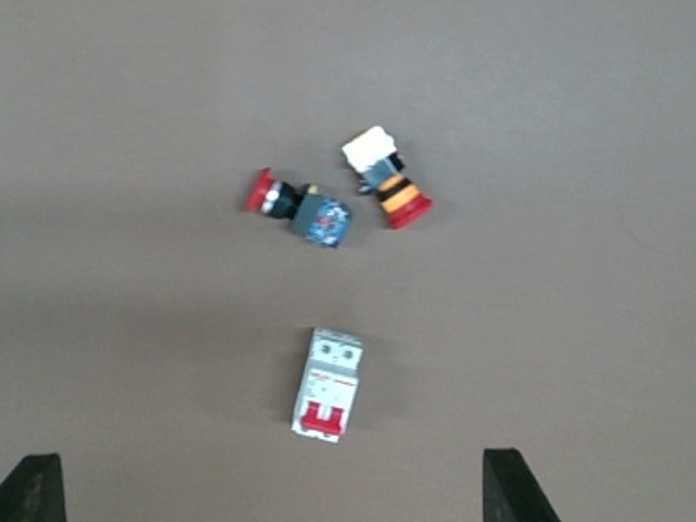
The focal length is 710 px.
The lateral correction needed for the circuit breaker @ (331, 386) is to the right.
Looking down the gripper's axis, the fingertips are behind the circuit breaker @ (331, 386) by 34.6 centimetres.
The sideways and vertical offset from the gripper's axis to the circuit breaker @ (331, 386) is 2.2 centimetres to the right and 11.4 centimetres down.
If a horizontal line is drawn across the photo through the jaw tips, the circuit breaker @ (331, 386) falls above it.
